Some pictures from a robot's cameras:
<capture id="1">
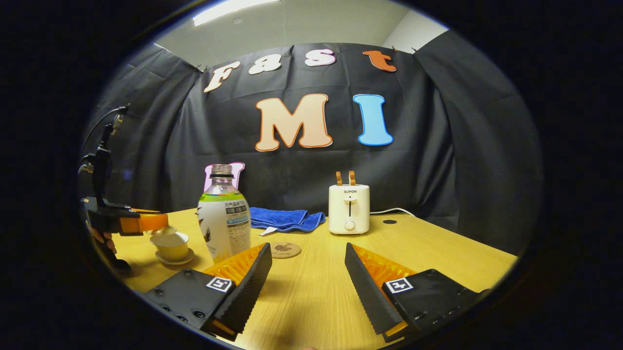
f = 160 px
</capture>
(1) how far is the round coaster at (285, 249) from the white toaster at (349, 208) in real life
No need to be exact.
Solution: approximately 9 inches
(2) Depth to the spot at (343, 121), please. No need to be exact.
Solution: approximately 30 inches
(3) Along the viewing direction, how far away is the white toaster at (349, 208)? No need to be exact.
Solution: approximately 18 inches
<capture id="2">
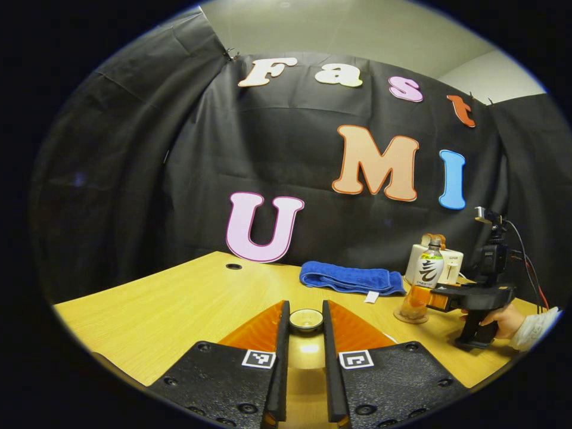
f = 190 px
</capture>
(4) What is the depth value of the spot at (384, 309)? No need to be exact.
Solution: approximately 14 inches
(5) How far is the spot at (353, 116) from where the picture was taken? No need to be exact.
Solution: approximately 30 inches
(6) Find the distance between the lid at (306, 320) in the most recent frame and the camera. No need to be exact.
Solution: approximately 5 inches
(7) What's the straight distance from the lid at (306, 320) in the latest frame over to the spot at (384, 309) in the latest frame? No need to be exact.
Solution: approximately 14 inches
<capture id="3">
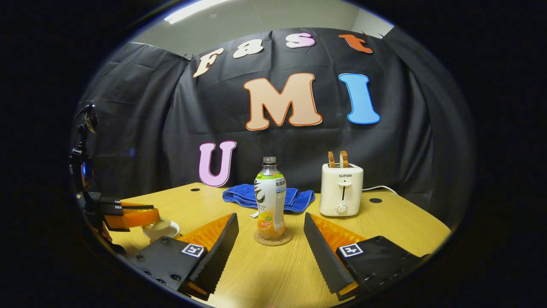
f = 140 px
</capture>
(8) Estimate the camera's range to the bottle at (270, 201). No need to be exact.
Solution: approximately 11 inches
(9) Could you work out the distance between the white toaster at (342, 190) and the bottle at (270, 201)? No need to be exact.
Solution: approximately 9 inches
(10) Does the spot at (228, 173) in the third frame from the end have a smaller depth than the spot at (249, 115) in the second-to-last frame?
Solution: yes
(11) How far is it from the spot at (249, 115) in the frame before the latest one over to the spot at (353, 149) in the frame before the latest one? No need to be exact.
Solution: approximately 21 inches
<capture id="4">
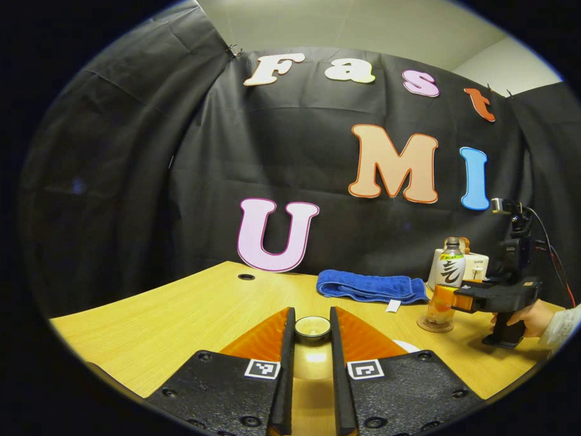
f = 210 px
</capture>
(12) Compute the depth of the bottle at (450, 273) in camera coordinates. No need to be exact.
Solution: approximately 10 inches
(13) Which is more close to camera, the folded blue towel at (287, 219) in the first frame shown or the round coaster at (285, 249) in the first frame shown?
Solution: the round coaster
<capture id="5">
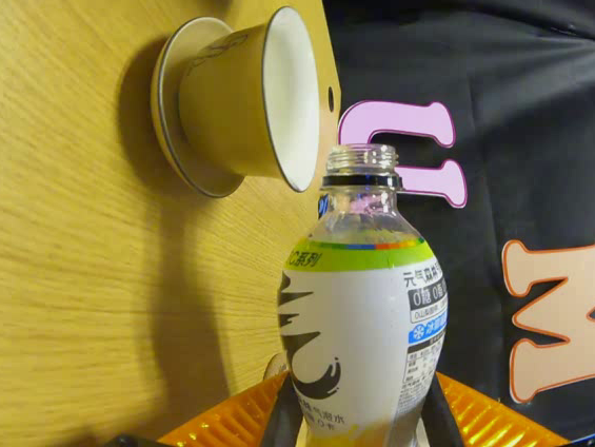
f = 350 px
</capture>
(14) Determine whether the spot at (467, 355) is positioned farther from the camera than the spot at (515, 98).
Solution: no
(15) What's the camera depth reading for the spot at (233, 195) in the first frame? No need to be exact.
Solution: approximately 6 inches
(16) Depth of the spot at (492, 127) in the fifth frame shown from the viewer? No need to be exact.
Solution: approximately 30 inches
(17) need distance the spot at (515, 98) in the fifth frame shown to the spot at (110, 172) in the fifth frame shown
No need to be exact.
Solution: approximately 39 inches
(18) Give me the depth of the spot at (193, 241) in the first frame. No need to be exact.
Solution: approximately 13 inches
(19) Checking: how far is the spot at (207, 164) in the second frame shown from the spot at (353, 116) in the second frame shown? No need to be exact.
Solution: approximately 29 inches
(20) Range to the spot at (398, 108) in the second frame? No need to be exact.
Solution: approximately 29 inches
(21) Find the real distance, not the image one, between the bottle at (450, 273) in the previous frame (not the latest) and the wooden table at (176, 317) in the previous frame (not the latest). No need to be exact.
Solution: approximately 20 inches
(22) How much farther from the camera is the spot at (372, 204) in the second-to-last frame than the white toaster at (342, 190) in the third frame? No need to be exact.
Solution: 15 inches
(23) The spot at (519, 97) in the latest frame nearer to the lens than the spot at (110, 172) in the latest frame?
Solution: no
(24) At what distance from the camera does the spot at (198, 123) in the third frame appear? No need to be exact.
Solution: approximately 35 inches
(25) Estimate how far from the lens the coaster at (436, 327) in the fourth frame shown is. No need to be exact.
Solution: approximately 11 inches
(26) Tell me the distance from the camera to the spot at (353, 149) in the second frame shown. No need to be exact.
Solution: approximately 29 inches
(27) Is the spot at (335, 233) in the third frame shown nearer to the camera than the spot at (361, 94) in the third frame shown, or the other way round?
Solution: the spot at (335, 233) in the third frame shown
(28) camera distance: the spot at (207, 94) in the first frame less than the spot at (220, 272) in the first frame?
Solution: no
